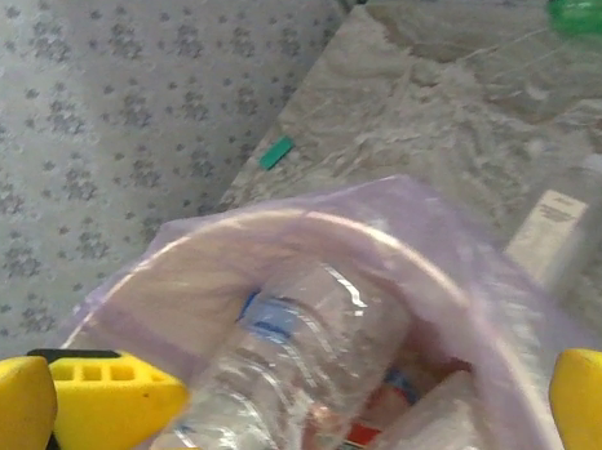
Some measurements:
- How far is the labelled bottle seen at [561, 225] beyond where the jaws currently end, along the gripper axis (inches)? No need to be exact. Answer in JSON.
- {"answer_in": 11}
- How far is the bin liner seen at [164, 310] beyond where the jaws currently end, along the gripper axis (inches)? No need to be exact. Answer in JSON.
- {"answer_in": 6}
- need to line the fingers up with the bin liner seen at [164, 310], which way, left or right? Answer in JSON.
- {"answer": "left"}
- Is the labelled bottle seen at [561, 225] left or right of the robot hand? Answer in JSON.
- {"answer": "right"}
